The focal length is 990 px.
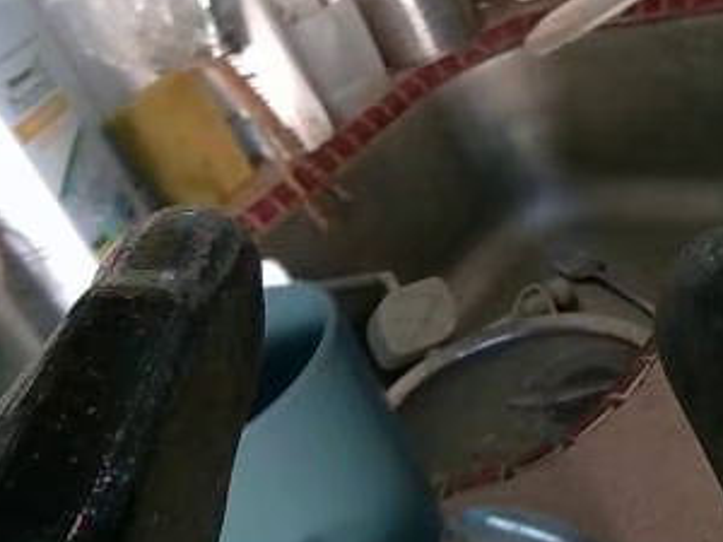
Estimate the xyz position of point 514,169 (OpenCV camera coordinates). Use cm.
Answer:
(11.8, -7.9, 74.7)

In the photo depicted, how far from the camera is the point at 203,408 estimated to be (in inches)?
3.11

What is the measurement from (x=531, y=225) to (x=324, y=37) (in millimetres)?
217

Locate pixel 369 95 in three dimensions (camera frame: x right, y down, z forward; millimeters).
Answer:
(6, -130, 710)

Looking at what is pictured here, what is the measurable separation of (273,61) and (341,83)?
6.3 cm

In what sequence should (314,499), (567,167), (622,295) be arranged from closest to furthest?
(314,499) < (622,295) < (567,167)

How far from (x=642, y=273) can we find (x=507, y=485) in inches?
14.85

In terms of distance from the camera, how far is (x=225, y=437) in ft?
0.29

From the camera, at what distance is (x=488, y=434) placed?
0.58m

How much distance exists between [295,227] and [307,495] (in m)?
0.40

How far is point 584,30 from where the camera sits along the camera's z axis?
0.63 metres

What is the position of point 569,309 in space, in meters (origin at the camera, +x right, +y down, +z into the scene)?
(0.143, 0.026, 0.671)

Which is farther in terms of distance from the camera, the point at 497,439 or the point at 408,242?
the point at 408,242

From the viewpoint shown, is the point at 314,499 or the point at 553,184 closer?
the point at 314,499

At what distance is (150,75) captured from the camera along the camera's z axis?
634 mm

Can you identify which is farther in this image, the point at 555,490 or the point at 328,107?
the point at 328,107

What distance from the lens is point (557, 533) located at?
269 mm

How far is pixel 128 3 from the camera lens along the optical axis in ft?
1.88

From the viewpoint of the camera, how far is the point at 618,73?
67.7 cm

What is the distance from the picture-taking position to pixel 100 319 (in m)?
0.07

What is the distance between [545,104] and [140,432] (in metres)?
0.69

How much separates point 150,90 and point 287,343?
37.7 cm

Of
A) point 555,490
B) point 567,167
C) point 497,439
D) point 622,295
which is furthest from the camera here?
point 567,167
